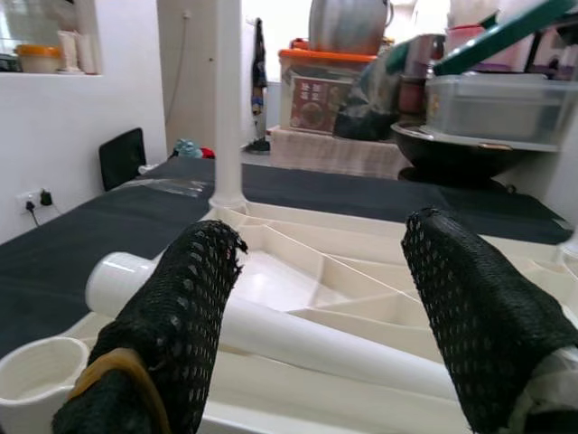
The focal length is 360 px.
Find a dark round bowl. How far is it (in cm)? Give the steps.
Pixel: (482, 169)
Edges: (396, 143), (507, 170)
Size in pixels = sqrt((507 - 396)^2 + (170 - 143)^2) = 114 px
Real size: about 26.0 cm
Depth = focal length * real size / size in pixels = 360 * 26.0 / 114 = 82.1 cm
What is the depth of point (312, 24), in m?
1.140
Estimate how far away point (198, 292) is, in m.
0.073
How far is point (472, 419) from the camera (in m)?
0.068
